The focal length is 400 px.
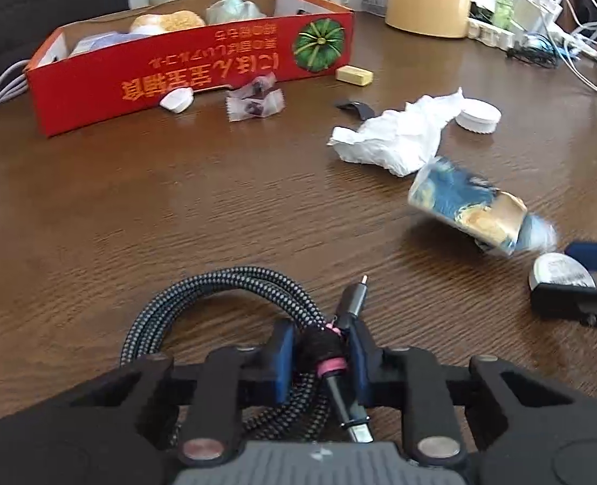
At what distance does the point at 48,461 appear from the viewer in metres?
0.050

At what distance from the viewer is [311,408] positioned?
0.417ft

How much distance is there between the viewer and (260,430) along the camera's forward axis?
0.397ft

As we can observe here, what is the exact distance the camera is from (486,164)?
277 mm

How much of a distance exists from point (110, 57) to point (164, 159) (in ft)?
0.388

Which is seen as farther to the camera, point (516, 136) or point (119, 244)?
point (516, 136)

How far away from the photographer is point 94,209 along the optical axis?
0.242 meters

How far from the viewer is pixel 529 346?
6.43 inches

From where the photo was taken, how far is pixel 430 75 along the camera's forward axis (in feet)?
1.369

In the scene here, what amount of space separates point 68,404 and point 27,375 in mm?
122

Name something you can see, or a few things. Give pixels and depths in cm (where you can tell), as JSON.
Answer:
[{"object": "braided cable", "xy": [217, 302]}, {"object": "brown table", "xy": [163, 205], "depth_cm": 24.3}]

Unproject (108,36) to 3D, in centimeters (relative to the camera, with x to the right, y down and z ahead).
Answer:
(-23.3, -24.4, 40.1)

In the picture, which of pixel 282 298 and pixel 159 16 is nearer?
pixel 282 298

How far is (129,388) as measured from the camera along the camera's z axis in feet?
0.275

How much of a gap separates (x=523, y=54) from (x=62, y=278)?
26.33 inches

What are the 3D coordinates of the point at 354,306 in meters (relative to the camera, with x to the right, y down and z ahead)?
(0.022, 0.025, 0.157)

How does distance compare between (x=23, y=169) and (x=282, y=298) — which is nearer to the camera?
(x=282, y=298)
